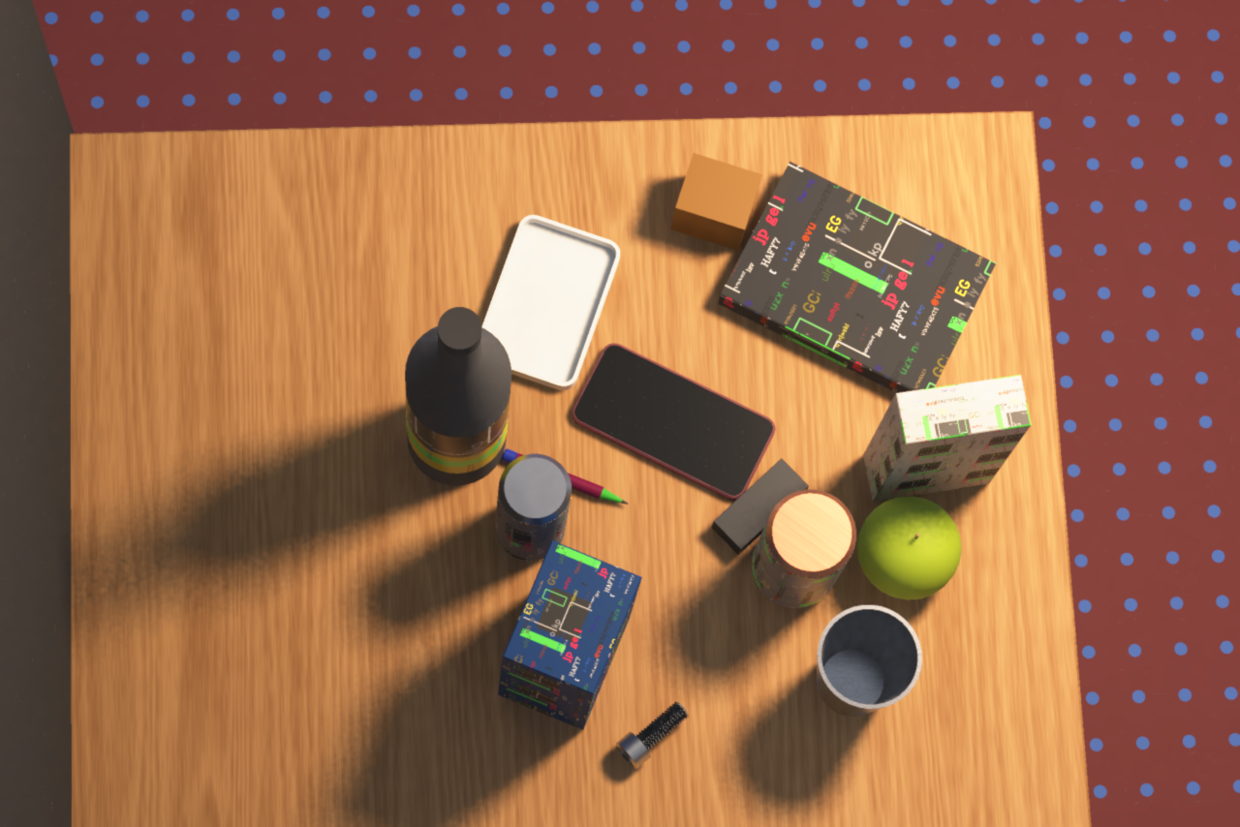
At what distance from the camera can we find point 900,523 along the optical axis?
2412 millimetres

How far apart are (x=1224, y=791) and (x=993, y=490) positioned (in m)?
0.791

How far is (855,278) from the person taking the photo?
2.507 meters

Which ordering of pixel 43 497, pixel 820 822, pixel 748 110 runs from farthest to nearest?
1. pixel 748 110
2. pixel 820 822
3. pixel 43 497

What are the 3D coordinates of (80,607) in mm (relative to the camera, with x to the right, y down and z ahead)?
(-405, 146, 2432)

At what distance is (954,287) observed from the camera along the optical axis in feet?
8.233

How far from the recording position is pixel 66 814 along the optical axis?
2357 mm

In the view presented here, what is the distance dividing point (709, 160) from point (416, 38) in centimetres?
88.2

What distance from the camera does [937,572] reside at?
2.413 metres

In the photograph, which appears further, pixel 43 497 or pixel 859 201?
pixel 859 201

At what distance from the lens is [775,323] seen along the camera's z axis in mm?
2498

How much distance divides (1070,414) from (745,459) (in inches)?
33.24

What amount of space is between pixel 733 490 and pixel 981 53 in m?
1.007

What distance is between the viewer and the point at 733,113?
10.852ft

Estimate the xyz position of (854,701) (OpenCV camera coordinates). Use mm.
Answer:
(177, 218, 2443)

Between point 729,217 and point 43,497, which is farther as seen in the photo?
point 729,217

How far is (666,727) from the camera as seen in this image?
2418 mm
